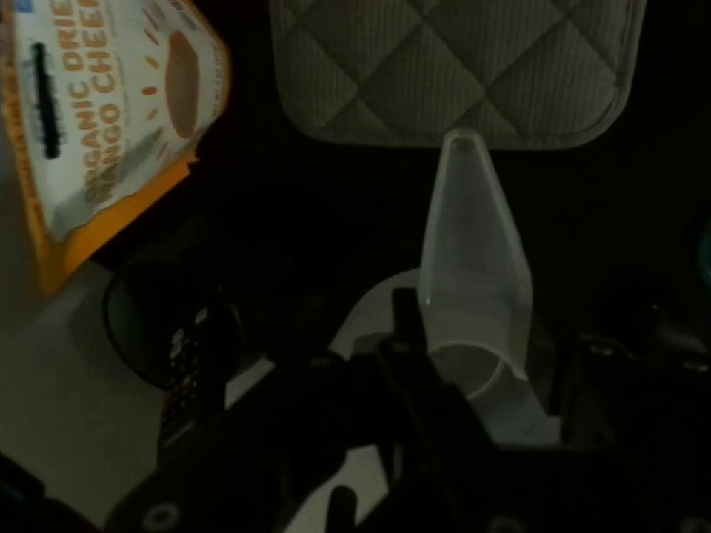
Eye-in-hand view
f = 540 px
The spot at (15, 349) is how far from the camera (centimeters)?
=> 40.9 cm
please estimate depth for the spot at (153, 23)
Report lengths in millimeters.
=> 285 mm
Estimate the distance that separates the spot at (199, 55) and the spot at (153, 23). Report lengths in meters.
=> 0.040 m
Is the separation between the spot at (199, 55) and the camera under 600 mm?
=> yes
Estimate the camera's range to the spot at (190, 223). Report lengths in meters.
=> 0.341 m
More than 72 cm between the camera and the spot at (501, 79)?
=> no
